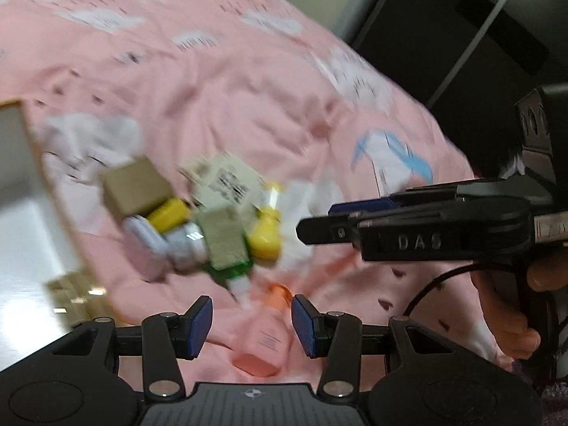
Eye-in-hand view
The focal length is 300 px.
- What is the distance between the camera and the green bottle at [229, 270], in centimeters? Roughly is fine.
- Close to 29 cm.
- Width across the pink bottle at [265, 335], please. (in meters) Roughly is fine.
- roughly 0.04 m
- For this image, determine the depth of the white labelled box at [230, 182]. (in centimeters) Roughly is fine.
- It's 32 cm away.
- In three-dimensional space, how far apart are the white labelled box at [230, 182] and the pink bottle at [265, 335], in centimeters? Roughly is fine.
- I'd say 17 cm.
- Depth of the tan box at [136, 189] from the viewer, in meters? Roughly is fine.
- Looks like 0.28 m.
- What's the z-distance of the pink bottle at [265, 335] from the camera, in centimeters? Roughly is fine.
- The camera is 25 cm from the pink bottle at [265, 335].
